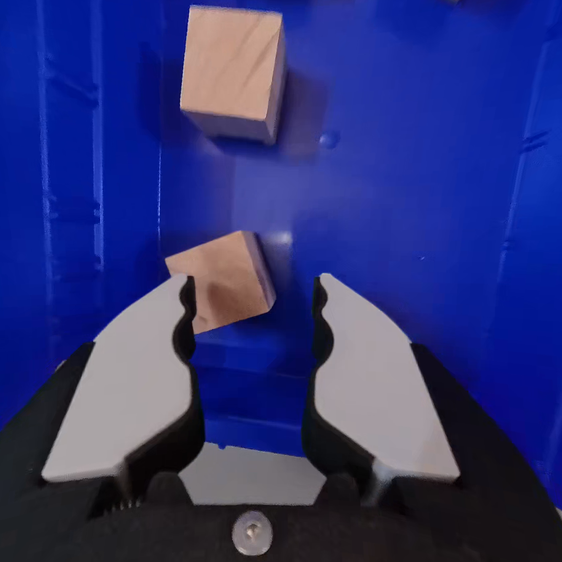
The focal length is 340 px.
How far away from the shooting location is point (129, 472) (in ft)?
0.19

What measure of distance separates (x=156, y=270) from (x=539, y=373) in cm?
19.0

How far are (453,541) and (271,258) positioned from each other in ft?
0.49

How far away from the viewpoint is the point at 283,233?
18.6 centimetres

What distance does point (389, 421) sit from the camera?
71mm

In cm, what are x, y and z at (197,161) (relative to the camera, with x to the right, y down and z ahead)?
(-4.6, -6.4, 18.6)

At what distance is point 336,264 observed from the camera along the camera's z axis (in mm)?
186

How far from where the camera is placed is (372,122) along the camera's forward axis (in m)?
0.18

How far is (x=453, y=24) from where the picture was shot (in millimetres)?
171

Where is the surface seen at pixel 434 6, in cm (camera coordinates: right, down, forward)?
(7.0, -12.5, 17.1)

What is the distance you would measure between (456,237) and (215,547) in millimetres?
176

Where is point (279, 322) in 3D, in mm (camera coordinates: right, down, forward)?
(-2, 25, 191)

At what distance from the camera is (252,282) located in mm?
151

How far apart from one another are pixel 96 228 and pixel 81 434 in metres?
0.10

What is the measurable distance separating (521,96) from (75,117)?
0.20 meters

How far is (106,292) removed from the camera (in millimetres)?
151

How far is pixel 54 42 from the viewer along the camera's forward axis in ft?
0.39
